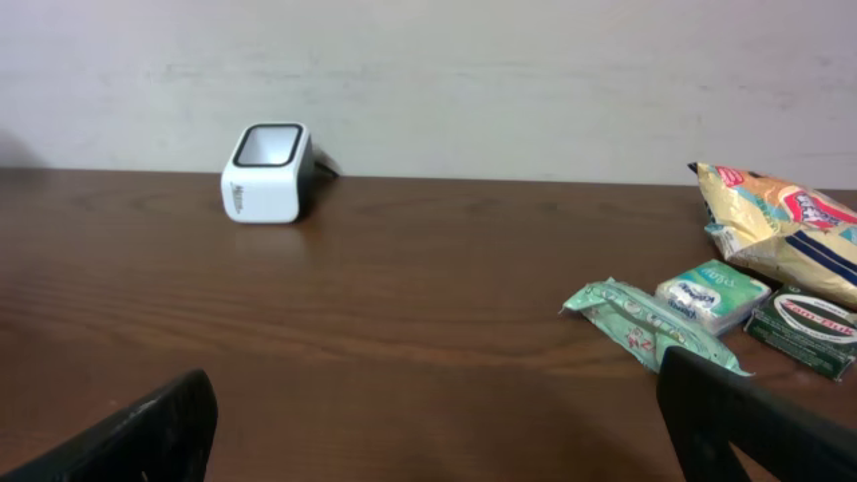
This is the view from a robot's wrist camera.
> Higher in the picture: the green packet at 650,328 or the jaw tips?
the green packet at 650,328
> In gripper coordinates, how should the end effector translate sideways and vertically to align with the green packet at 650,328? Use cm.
15.3 cm to the right, 10.8 cm down
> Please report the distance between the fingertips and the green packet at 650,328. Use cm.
25.5 cm
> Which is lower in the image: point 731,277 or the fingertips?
the fingertips
